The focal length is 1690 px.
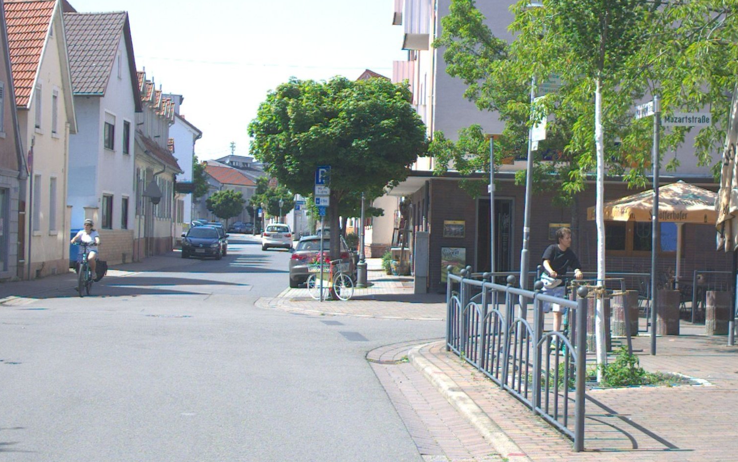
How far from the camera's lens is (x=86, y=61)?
4949 centimetres

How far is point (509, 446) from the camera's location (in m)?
11.3

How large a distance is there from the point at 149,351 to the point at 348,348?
2.77 meters

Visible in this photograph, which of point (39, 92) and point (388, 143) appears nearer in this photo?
point (388, 143)

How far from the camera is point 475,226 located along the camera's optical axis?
132 ft

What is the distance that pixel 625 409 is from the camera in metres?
13.3

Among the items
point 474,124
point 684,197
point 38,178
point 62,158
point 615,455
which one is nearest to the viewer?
point 615,455

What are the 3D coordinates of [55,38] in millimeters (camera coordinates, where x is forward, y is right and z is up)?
(46448, -8645, 5256)

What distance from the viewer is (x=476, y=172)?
119 ft

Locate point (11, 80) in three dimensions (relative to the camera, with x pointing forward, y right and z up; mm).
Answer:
(41098, -8717, 3647)

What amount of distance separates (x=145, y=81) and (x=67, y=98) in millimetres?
15908

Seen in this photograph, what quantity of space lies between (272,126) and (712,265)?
36.1 feet

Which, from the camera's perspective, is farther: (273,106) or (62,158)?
(62,158)

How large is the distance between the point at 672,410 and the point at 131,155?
4944cm

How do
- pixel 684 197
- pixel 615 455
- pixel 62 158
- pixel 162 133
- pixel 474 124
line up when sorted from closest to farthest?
pixel 615 455 → pixel 684 197 → pixel 474 124 → pixel 62 158 → pixel 162 133

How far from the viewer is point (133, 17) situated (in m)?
61.0

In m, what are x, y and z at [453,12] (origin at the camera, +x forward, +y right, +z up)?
(40.45, 2.03, 5.18)

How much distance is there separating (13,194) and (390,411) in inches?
1153

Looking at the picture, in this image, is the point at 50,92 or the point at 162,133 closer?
the point at 50,92

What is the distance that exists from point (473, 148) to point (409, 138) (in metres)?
2.23

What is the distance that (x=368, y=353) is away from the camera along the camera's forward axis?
2111 cm

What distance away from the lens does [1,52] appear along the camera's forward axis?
1566 inches

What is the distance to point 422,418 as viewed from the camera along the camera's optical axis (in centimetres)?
1325
